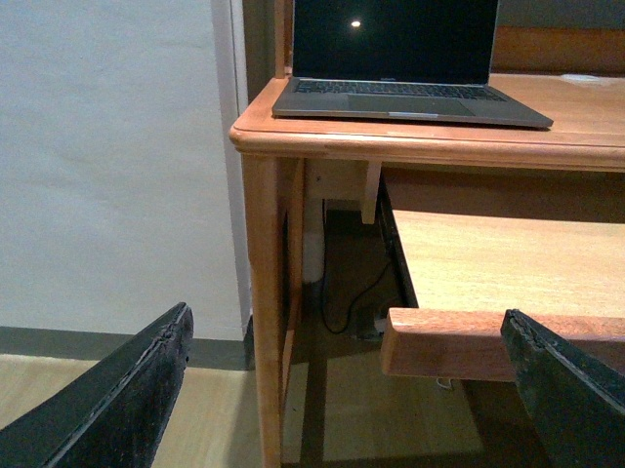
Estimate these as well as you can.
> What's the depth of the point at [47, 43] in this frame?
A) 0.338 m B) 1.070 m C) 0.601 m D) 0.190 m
C
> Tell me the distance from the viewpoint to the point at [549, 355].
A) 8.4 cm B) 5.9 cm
A
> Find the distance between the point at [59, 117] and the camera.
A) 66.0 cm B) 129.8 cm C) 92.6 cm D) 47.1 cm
A
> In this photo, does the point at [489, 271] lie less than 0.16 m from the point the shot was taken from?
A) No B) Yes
A
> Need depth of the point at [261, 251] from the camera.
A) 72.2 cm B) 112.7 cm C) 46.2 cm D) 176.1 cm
C
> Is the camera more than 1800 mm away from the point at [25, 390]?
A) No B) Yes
A
